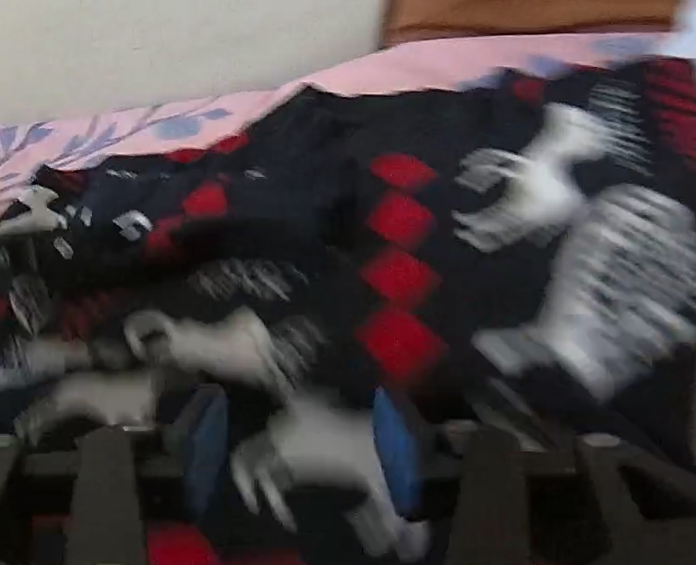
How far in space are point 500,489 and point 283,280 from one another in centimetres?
14.9

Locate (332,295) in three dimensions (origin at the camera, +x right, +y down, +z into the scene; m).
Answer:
(-0.005, 0.004, 0.208)

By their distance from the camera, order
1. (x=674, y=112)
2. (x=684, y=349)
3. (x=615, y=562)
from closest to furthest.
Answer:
(x=615, y=562)
(x=684, y=349)
(x=674, y=112)

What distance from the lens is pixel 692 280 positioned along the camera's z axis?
161 millimetres

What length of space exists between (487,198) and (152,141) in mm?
272

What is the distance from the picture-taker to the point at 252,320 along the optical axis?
0.683 feet

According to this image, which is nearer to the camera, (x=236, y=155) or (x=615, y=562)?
(x=615, y=562)

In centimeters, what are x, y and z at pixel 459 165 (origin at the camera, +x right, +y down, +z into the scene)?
(4.2, -4.4, 23.9)

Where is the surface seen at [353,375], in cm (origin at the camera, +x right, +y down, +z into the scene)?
(0.2, 2.7, 18.1)

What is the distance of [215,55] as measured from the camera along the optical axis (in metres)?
0.400

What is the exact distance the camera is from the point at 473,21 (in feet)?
1.221

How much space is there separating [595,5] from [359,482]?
1.054 ft

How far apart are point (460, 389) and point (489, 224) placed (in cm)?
6.6

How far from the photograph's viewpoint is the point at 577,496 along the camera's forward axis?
0.083 meters

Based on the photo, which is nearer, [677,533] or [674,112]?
[677,533]

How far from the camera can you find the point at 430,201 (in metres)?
0.228

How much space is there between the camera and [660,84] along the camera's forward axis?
0.214 m

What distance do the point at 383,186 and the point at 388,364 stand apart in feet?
0.282

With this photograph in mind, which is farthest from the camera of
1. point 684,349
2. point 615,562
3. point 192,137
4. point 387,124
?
point 192,137

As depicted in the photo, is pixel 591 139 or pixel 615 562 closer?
pixel 615 562

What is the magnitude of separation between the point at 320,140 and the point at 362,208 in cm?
7.0

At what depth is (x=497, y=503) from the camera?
7.6 cm

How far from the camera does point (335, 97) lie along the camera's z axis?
0.336 m
